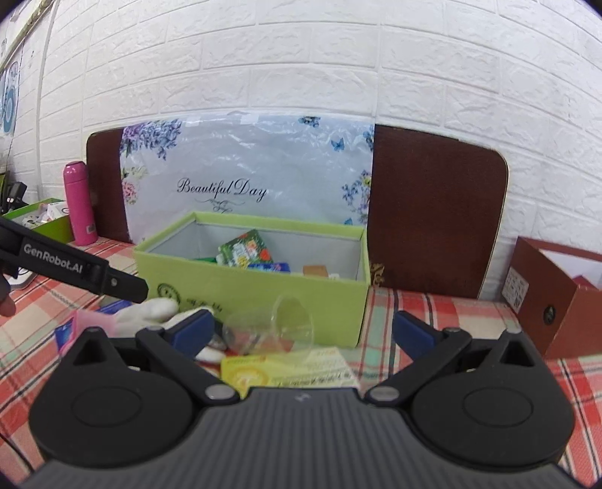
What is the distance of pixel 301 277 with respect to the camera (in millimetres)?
264

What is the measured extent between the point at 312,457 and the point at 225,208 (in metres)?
0.443

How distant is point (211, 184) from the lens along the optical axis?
441 millimetres

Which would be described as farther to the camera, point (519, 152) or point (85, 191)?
point (85, 191)

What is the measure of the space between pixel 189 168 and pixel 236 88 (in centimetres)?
15.6

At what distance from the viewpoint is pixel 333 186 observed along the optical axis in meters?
0.395

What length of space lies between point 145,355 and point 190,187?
0.427m

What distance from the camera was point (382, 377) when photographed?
10.05 inches

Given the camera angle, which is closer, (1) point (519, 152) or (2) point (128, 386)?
(2) point (128, 386)

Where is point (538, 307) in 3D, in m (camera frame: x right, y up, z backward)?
(0.320, -0.086, -0.270)

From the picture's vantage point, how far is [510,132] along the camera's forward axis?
317 mm

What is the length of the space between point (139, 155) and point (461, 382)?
0.572m

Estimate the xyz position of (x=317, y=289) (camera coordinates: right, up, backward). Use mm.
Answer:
(15, -43, -267)

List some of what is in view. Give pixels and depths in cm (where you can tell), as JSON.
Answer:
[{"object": "clear cup", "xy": [278, 324]}, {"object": "box", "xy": [263, 297], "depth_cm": 28.2}]

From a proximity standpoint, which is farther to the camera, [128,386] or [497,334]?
[497,334]

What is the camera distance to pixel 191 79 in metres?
0.408

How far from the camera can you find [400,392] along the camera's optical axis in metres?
0.057

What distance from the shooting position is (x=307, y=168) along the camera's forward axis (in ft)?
1.297
